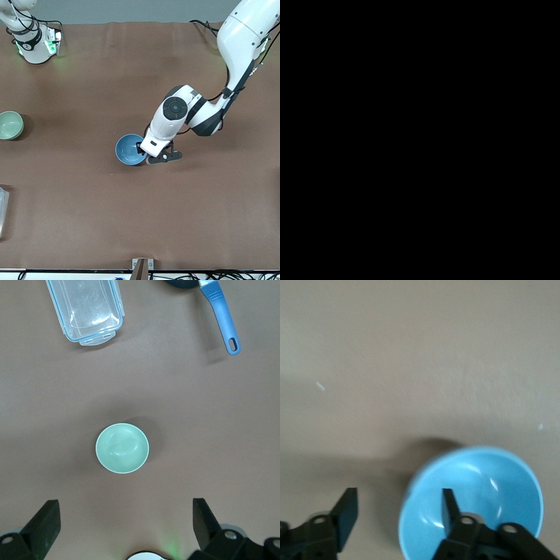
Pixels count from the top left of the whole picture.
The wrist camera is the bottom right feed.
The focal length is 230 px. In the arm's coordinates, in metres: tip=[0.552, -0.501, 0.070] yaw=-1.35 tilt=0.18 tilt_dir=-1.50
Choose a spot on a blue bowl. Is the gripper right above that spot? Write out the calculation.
Blue bowl: at (486, 484)
Where the gripper would land: (391, 475)
Gap right in the picture ≈ 0.095 m
Gap up in the picture ≈ -0.009 m
Picture right, in the arm's axes = (cos(yaw), sin(yaw)) = (cos(-1.35), sin(-1.35)) = (0.219, -0.976)
Picture up, in the arm's axes = (-sin(yaw), cos(yaw)) = (0.976, 0.219)
Move = gap right × picture right + gap up × picture up = 0.095 × (0.219, -0.976) + (-0.009) × (0.976, 0.219) = (0.012, -0.095) m
New position = tip + move = (0.552, -0.501) + (0.012, -0.095) = (0.564, -0.596) m
Length of the move = √(0.012² + (-0.095)²) = 0.096 m
Lined up (within 0.02 m)? 0.096 ≥ 0.02, so no
